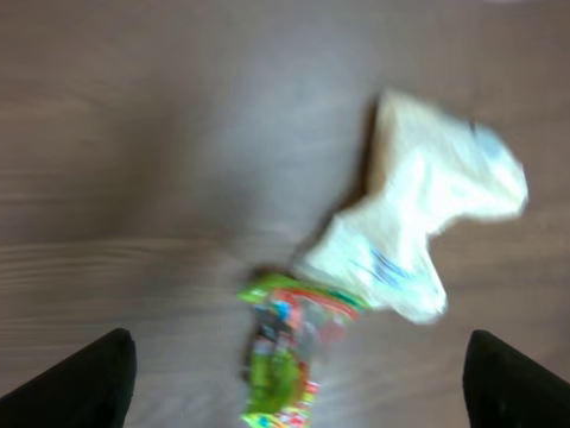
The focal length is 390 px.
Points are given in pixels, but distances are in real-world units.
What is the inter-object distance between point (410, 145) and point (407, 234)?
0.07m

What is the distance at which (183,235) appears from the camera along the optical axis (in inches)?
14.18

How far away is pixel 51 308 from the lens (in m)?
0.35

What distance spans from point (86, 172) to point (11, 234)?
0.08 meters

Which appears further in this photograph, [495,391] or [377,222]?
[377,222]

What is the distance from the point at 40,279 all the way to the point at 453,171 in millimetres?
373

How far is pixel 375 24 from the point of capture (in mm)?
358

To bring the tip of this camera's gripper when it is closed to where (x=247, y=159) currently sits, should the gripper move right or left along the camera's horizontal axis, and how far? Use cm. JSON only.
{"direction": "left", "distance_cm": 3.6}

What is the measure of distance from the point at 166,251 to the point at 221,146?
0.11 m

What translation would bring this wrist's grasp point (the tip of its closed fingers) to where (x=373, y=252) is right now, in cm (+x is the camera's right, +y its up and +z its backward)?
(7.7, 0.0, -24.3)

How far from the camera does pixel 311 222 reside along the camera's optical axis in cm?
37.6

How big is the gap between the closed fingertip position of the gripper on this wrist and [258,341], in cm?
30.3

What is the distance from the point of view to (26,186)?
0.34 meters

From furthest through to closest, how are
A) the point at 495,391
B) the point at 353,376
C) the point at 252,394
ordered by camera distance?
1. the point at 353,376
2. the point at 252,394
3. the point at 495,391

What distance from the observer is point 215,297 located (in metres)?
0.37

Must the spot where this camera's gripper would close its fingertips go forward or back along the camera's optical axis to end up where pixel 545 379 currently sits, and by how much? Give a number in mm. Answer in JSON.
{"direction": "back", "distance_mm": 27}

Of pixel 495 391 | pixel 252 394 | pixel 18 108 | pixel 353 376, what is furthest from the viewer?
pixel 353 376

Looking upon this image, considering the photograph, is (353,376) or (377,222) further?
(353,376)

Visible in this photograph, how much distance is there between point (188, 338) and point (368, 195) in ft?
0.72

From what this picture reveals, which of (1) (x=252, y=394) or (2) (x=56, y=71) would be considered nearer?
(2) (x=56, y=71)

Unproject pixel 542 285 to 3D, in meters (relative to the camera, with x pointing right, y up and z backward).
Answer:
(0.291, -0.081, -0.425)

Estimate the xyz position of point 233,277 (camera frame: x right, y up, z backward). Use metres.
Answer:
(-0.049, -0.061, -0.372)

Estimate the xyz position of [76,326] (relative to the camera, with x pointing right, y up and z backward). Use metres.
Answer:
(-0.192, -0.103, -0.358)

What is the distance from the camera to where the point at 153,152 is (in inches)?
13.64

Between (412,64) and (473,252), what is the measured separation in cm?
20.4

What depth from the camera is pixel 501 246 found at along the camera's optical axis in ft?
1.35

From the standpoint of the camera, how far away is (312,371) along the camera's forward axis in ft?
1.30
